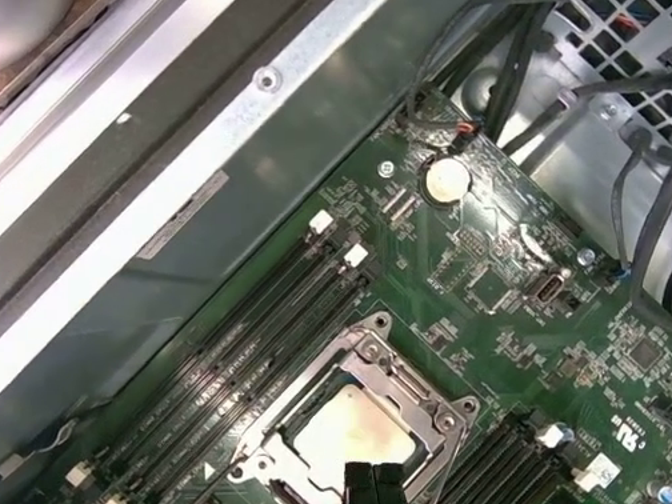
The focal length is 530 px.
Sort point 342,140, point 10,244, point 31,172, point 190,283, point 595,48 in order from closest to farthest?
point 10,244, point 190,283, point 342,140, point 595,48, point 31,172

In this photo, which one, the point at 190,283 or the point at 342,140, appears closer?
the point at 190,283

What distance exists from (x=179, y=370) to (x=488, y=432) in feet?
0.468

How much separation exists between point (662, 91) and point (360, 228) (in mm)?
145

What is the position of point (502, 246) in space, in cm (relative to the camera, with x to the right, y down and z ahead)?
(7.6, -0.3, 24.3)

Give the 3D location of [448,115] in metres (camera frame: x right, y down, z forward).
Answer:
(0.052, -0.063, 0.247)

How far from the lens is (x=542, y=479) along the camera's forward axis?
229 millimetres

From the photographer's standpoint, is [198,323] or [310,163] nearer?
[310,163]

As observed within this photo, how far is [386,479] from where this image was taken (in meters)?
0.132

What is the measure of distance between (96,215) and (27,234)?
0.012m

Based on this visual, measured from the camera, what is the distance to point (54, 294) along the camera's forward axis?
9.1cm

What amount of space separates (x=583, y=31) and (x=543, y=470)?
199mm

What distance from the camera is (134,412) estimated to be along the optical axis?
0.232m

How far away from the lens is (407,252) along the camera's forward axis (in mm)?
242

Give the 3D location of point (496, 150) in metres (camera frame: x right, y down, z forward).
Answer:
(0.074, -0.047, 0.246)

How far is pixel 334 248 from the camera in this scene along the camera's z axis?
22.9 centimetres

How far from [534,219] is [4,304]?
215mm

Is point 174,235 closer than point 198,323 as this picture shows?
Yes

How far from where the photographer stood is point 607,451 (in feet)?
0.775

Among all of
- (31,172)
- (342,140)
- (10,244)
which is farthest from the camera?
(31,172)

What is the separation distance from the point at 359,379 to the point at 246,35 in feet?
0.546

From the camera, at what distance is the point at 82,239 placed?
0.300ft

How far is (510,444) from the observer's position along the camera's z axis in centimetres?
23.2
